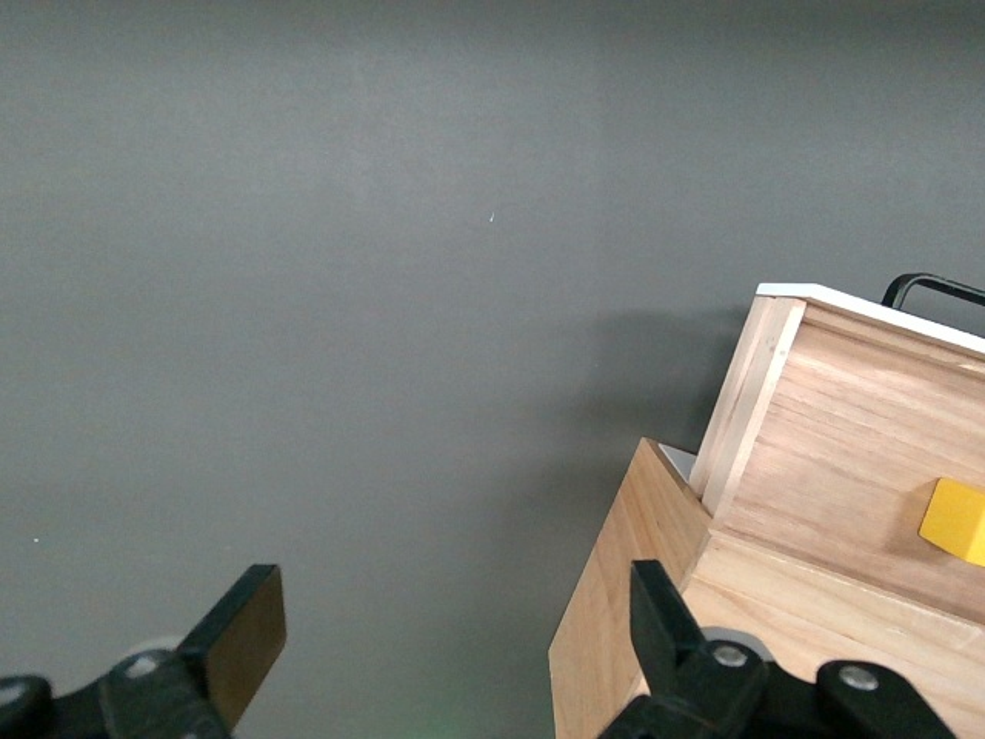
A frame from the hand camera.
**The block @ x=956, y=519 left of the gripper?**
no

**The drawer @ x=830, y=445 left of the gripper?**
no

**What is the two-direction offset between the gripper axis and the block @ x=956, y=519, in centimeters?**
33.9 centimeters right, then 6.3 centimeters down

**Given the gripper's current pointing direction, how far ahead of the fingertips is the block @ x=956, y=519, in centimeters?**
25.6 centimeters

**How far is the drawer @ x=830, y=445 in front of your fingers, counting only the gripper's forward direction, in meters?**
0.289 meters

